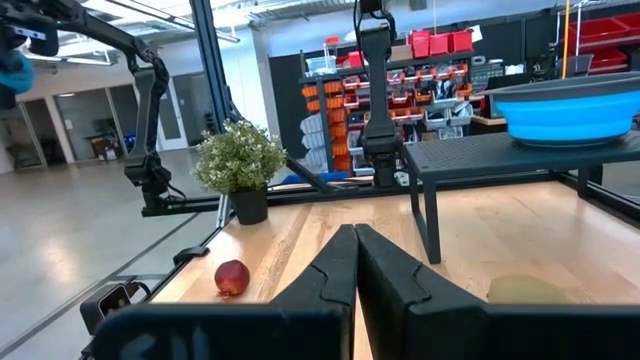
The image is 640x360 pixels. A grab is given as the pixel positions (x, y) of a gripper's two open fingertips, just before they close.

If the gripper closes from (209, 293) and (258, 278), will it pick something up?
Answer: Yes

